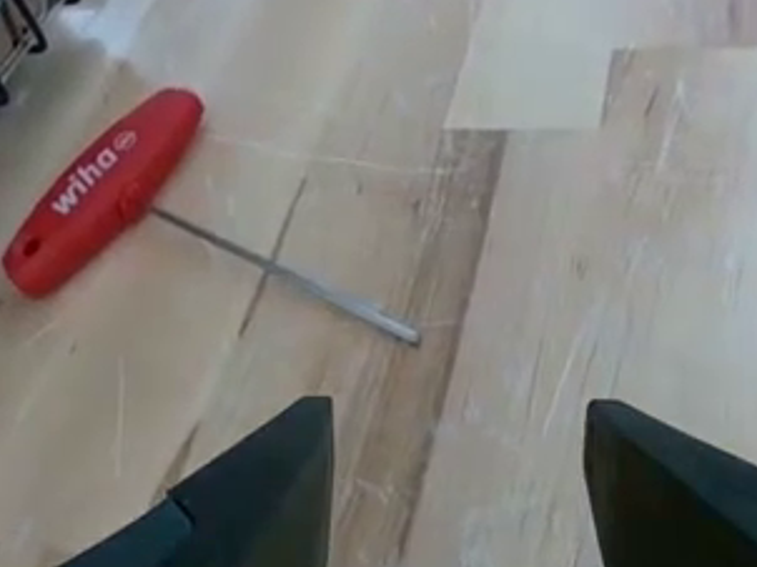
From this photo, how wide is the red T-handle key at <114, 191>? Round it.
1 inch
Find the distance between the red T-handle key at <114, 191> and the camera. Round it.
9 inches
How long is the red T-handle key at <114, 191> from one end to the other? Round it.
3 inches
